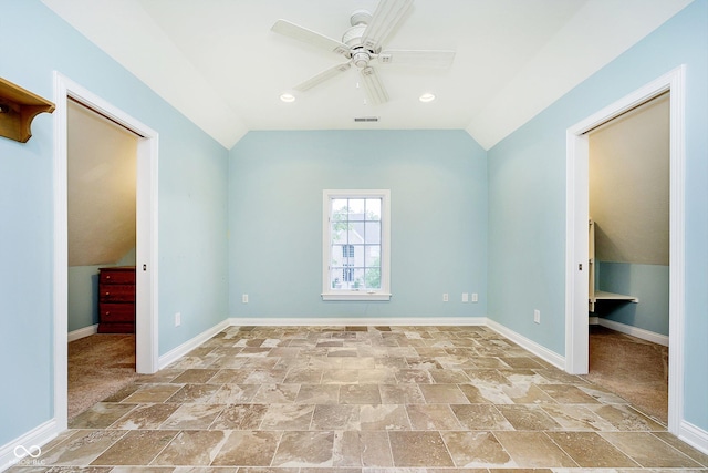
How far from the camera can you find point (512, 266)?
11.9 ft

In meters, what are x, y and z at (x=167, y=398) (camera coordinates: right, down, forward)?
(-1.39, 1.20, 2.22)

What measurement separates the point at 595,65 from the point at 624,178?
1539 mm

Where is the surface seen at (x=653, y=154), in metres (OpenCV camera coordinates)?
(2.76, -0.75, 2.75)

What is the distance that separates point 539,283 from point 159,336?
148 inches

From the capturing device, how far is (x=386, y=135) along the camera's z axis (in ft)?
14.1

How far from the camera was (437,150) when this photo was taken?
430 centimetres

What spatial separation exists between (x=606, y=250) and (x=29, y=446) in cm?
596

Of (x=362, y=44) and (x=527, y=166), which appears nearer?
(x=362, y=44)

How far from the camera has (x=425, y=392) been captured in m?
2.30

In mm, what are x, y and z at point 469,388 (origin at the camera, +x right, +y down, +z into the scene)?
(920, 1206, 2377)

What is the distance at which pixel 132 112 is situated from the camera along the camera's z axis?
2.38m

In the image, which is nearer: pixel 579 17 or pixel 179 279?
pixel 579 17

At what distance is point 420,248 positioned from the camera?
14.1ft

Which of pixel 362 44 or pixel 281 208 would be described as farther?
pixel 281 208

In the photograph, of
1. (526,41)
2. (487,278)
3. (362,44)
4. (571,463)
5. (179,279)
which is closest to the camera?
(571,463)

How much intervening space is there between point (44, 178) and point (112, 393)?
1.64 metres

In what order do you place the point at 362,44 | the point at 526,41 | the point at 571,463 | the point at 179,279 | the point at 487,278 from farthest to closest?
the point at 487,278 > the point at 179,279 > the point at 526,41 > the point at 362,44 > the point at 571,463

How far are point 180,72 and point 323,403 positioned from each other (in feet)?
9.93

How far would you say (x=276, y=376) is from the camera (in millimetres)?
2598

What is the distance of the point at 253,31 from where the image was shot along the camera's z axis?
2297 millimetres

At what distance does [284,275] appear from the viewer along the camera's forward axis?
428 cm

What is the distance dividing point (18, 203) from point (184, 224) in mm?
1588
